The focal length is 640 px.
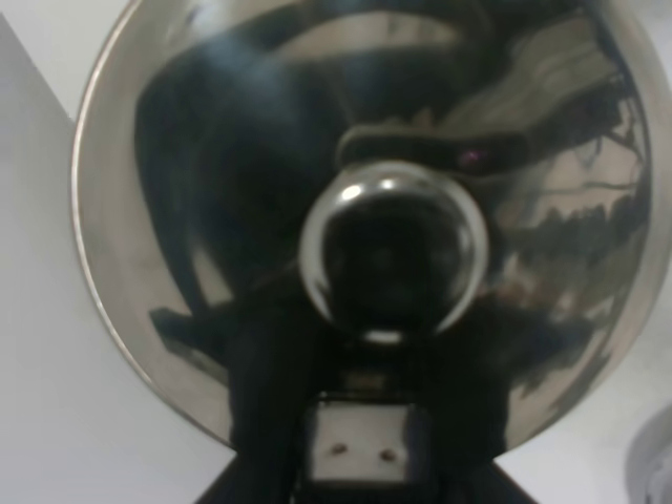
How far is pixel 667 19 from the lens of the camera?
0.509ft

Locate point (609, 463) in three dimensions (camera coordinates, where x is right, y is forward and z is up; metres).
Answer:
(0.101, 0.238, -0.079)

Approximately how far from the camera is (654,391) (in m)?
0.210

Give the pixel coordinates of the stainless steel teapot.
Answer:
(393, 158)

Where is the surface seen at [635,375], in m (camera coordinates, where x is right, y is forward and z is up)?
(0.099, 0.212, -0.042)

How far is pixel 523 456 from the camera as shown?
0.854 ft

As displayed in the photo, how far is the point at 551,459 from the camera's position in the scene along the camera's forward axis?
0.832ft

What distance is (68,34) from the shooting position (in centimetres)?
27.5

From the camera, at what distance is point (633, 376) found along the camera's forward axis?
0.213 m

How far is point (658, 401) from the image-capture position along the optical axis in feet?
0.691

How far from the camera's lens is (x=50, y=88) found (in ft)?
0.971
